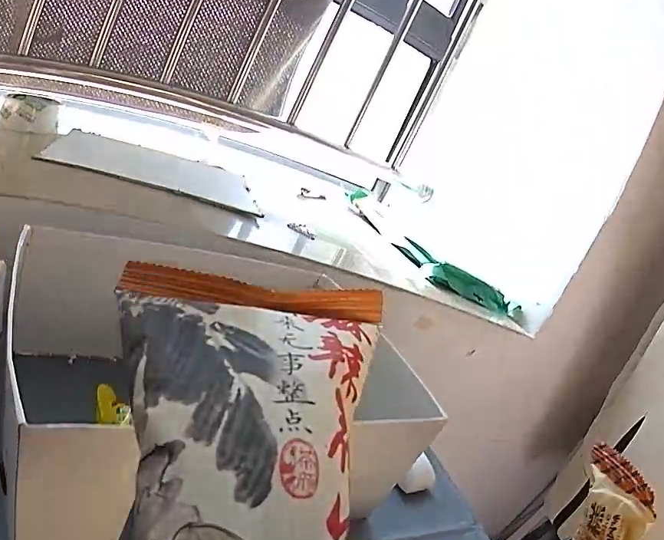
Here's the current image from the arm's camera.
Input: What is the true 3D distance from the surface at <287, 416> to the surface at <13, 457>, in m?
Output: The estimated distance from the surface at <13, 457> to the surface at <287, 416> is 0.159 m.
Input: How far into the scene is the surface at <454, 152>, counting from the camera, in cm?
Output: From the viewpoint of this photo, the surface at <454, 152> is 103.6 cm away.
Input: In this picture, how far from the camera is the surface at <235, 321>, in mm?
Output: The surface at <235, 321> appears at a camera distance of 97 mm.
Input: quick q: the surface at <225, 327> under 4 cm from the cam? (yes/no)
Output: No.
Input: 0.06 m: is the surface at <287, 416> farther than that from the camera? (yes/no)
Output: Yes.
